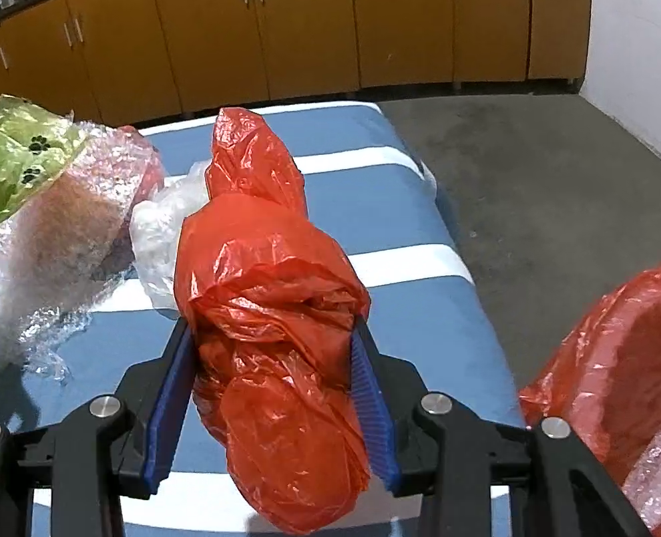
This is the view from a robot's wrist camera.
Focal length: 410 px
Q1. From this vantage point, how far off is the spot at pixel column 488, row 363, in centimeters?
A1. about 19.5 centimeters

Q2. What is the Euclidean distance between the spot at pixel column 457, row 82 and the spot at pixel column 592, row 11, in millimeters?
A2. about 808 millimeters

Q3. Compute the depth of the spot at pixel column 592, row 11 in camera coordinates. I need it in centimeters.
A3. about 132.7 centimeters

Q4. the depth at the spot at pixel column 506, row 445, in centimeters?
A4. about 7.4 centimeters

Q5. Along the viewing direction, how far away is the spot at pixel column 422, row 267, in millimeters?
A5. about 245 millimeters

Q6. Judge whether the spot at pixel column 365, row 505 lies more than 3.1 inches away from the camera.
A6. yes

